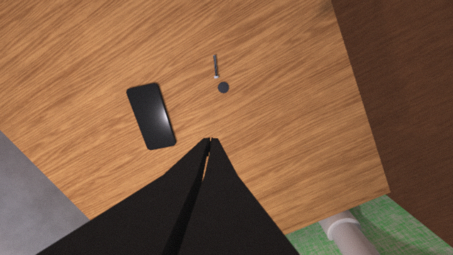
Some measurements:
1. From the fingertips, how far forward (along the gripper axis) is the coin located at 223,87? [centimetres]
Roughly 27.2 centimetres.
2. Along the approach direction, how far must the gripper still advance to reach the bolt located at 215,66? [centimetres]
Roughly 26.8 centimetres.
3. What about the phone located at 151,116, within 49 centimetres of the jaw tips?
Yep.
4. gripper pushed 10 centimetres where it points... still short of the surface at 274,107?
Yep.
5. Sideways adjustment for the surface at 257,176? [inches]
3.4 inches right.
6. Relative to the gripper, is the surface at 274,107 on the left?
Nope.
